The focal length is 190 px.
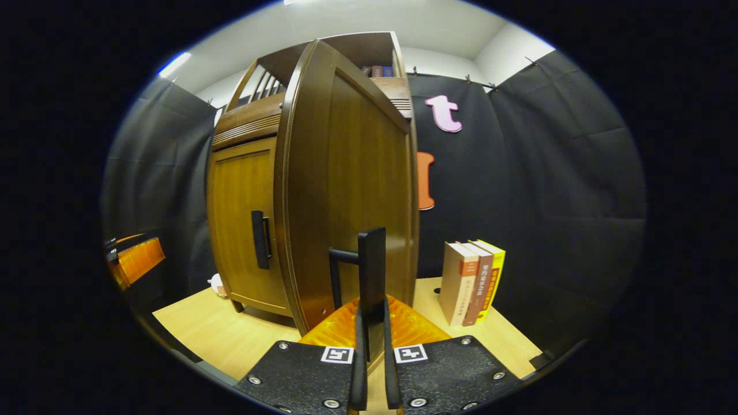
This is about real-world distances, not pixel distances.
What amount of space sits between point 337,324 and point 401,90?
0.488 metres

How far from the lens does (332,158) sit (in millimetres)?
163

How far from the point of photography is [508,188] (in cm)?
84.9

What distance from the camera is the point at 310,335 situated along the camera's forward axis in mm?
79

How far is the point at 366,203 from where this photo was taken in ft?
0.729

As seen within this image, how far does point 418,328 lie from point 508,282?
1146 mm

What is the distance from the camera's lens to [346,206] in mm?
184

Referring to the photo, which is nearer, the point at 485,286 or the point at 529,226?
the point at 485,286

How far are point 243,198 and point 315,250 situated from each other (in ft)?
1.252

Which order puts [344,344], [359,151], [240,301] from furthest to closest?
[240,301] > [359,151] > [344,344]

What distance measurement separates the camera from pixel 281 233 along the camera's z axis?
0.402 feet

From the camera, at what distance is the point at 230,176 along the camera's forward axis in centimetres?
38.9

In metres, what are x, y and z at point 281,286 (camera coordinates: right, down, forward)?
(-0.230, 0.215, 0.400)

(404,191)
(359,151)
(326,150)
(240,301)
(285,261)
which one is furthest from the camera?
(240,301)

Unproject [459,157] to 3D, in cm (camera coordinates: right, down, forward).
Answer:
(48.7, -34.1, 88.7)

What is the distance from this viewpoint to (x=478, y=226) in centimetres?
88.5

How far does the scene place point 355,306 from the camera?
0.397 ft

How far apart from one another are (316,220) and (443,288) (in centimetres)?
63.1

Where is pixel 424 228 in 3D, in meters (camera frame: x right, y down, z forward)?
(0.275, 0.096, 0.920)

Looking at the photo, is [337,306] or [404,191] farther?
[404,191]

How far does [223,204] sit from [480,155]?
3.895ft

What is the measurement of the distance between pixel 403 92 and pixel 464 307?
67.6 cm

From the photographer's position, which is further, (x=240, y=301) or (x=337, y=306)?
(x=240, y=301)
